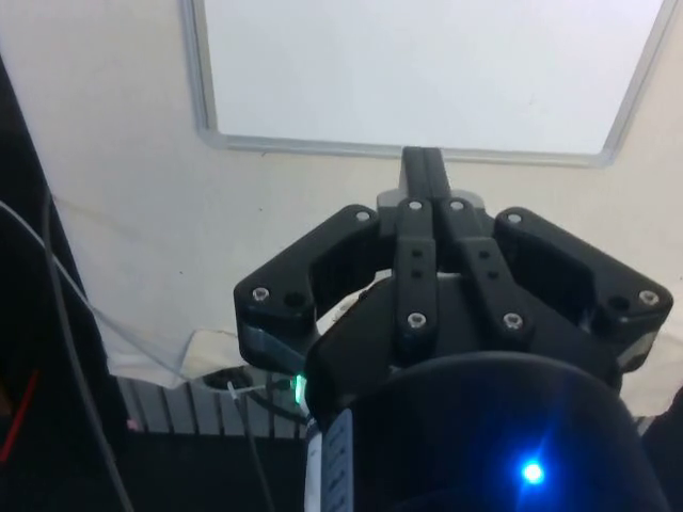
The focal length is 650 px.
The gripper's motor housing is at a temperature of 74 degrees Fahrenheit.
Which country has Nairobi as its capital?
Nairobi is the capital of Kenya.
What's the z-distance of the point at (x=438, y=116) from the camera? I need it in metres. Return JSON.
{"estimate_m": 0.60}
What depth would a depth sensor at the camera report for the point at (x=638, y=72)? I need it in metres. Return JSON.
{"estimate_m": 0.56}
How far is it from the whiteboard @ (x=224, y=139) over to the point at (x=69, y=461)? I need it in metres. Return JSON.
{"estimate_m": 0.67}
I'm trying to tell which is farther from the camera, the whiteboard @ (x=224, y=139) or the point at (x=69, y=461). Return JSON.
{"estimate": "point at (x=69, y=461)"}
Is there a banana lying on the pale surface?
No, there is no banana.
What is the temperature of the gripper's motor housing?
The gripper's motor housing is at 74 degrees Fahrenheit.
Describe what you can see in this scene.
A black robotic gripper with its fingers closed reaches over a pale, off-white surface. A blank board with a grey frame lies at the top of the view. Cables run down the left side, next to a dark area.
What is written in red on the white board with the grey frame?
Nothing; the visible part of the board is blank.
